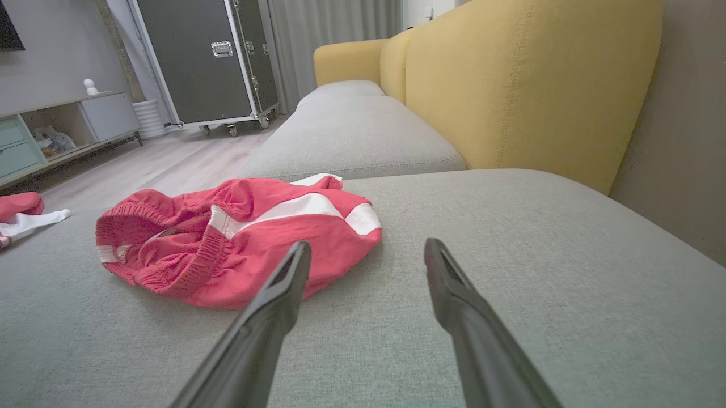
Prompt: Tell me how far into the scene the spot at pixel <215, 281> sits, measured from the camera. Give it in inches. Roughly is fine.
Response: 8

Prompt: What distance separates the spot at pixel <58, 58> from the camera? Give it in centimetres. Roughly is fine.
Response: 212

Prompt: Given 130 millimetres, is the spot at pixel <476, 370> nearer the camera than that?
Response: Yes

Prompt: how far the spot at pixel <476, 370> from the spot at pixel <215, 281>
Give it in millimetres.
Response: 204

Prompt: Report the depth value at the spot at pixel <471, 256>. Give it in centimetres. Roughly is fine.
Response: 26

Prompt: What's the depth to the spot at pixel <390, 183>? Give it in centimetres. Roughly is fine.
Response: 43

